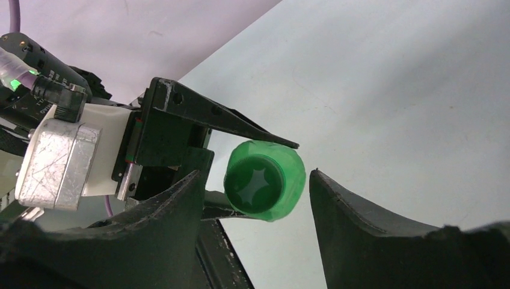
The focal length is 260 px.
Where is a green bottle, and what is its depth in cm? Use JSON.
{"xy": [264, 180], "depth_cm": 16.6}
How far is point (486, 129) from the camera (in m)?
0.410
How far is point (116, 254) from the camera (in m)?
0.060
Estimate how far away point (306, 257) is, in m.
0.420
